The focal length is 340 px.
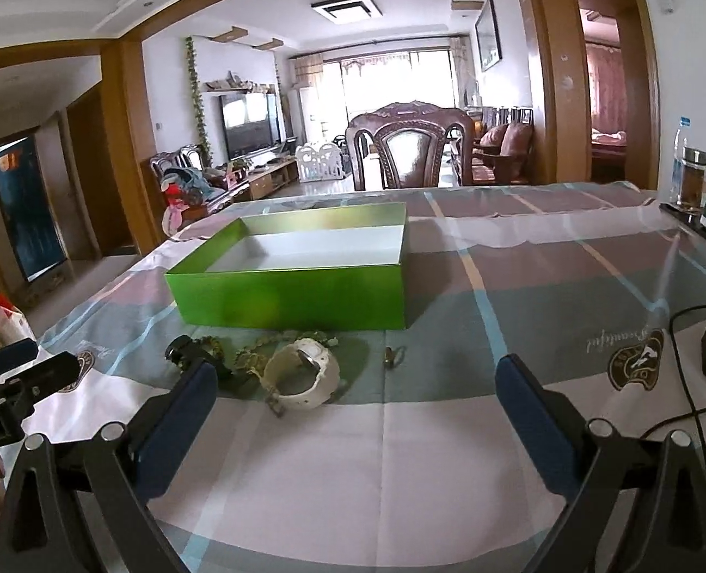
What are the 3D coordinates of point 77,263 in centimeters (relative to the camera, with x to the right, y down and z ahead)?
(-369.3, -22.4, 334.8)

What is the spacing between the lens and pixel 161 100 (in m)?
2.864

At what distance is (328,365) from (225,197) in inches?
135.52

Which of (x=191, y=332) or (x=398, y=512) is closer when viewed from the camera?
(x=398, y=512)

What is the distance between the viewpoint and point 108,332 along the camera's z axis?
1.282 ft

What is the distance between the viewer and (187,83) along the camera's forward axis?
10.442 ft

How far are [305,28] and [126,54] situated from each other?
9.741 ft

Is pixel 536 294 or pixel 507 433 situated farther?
pixel 536 294

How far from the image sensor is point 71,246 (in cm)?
332.3

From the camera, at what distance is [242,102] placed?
4.267m

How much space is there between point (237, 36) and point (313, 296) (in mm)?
4819

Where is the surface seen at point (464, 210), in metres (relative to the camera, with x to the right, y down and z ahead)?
(0.223, -0.151, 0.632)

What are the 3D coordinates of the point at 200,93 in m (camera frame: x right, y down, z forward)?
(-1.932, -2.377, 3.372)

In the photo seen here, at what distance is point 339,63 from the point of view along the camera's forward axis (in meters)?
5.111

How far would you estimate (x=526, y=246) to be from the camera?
1.487 feet

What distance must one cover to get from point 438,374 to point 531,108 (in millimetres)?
2770

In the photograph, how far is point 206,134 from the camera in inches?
142.94

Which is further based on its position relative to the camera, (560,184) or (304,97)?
(304,97)

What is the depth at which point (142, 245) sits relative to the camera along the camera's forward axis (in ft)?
10.116

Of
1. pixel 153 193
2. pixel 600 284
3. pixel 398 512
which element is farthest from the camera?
pixel 153 193

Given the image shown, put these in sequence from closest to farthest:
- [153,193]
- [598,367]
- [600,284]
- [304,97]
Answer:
[598,367] < [600,284] < [153,193] < [304,97]

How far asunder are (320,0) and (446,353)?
4.448 metres

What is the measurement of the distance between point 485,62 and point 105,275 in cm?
538.7
